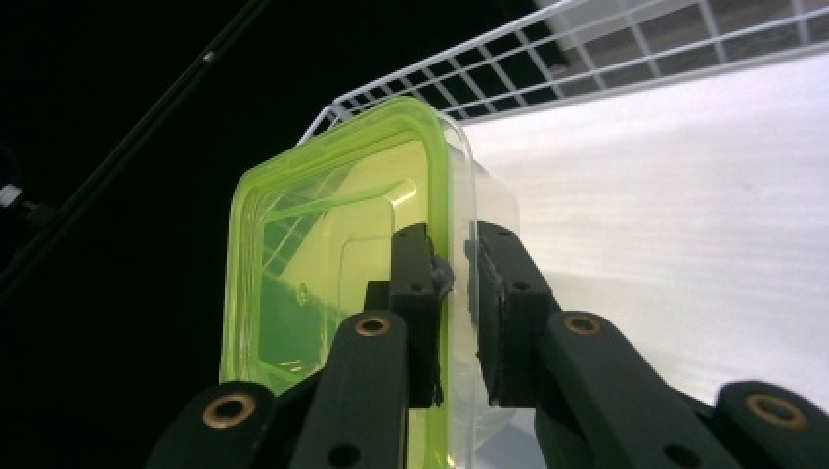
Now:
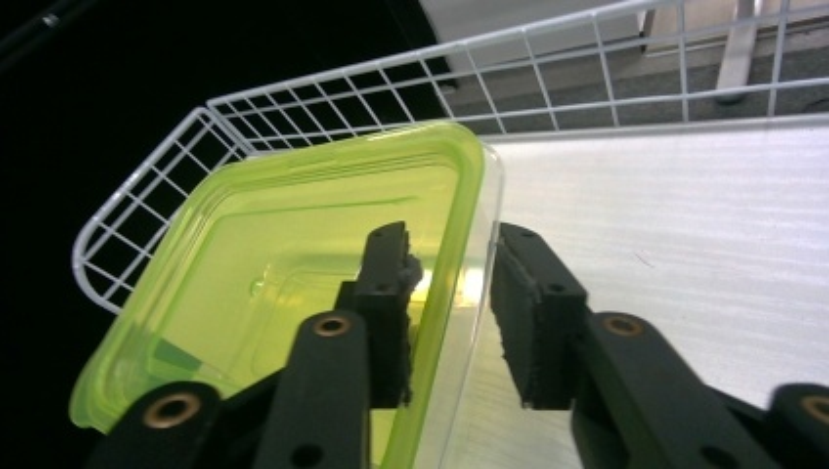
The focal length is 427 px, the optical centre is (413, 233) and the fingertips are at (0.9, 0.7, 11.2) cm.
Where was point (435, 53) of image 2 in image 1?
[530, 21]
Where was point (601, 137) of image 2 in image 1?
[706, 77]
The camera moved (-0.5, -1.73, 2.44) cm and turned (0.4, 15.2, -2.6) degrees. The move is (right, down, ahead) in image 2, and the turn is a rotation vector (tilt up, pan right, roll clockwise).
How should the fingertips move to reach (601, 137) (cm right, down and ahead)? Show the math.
Match in image 1: (706, 77)
Lens distortion: small
Without the rotation = (706, 77) rotated by (-0.4, -15.2, 2.6) degrees = (567, 109)
Parallax in x = 567 - 601 = -34 px
Pixels from centre = 567 - 413 = 154 px
Depth = (focal length * move right - pixels from centre * move ahead) / parallax = (427 * (-0.5) - 154 * 2.44) / (-34) = (-213.5 - 375.76) / (-34) = -589.26 / (-34) = 17.3 cm
Right of the camera = (x - centre x) * depth / focal length = (601 - 413) * 17.3 / 427 = 7.6 cm
Down from the camera = (y - centre y) * depth / focal length = (137 - 233) * 17.3 / 427 = -3.9 cm
From the fingertips = (right, down, depth) - fingertips = (7.6, -3.9, 17.3) - (0.9, 0.7, 11.2) = (6.7, -4.6, 6.1) cm
If I closed now, would that point be between the fingertips? no
